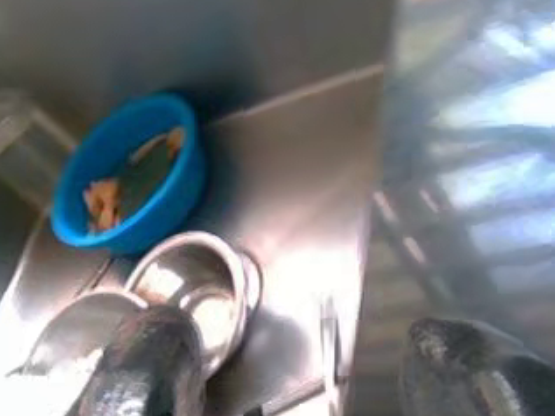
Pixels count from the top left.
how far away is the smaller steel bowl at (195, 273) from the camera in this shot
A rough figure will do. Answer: Around 53 centimeters
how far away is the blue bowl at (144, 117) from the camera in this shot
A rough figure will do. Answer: Around 64 centimeters
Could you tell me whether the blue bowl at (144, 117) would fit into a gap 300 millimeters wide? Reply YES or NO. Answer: YES
